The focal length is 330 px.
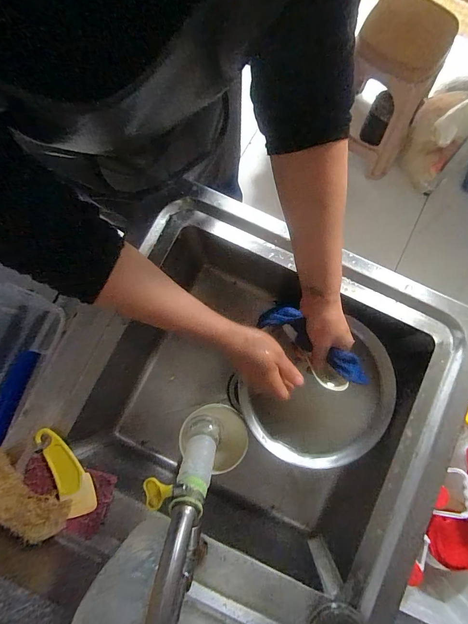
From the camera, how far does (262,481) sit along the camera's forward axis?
2.195 ft

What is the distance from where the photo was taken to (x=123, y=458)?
0.634 m

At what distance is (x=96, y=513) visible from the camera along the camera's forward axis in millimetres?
470

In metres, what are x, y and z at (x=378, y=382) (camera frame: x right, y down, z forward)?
(0.262, 0.127, 0.565)

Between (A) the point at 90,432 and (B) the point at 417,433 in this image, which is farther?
(A) the point at 90,432

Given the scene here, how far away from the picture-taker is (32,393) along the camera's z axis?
51.2cm

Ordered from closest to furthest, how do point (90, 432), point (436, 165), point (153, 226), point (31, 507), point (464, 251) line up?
point (31, 507), point (153, 226), point (90, 432), point (436, 165), point (464, 251)

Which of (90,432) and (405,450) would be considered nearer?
(405,450)

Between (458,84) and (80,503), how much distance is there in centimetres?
177.0

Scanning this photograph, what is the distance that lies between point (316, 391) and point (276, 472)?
0.688 feet

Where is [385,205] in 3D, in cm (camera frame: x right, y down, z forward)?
(66.0, -45.5, 137.1)

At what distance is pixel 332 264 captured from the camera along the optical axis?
43.1 cm

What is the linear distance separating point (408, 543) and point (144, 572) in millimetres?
358

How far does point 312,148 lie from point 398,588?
59.0cm

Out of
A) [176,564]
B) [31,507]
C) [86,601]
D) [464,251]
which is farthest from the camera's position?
[464,251]

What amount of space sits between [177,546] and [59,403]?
1.107ft

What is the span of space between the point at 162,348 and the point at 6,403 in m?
0.274

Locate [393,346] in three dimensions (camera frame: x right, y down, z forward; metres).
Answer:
(0.277, 0.060, 0.541)

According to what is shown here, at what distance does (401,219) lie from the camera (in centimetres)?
137.4

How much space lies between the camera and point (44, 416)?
1.625ft

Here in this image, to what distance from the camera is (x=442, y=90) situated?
126.6 centimetres

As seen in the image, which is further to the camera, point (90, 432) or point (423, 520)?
point (90, 432)

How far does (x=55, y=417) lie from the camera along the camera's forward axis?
49.6 cm
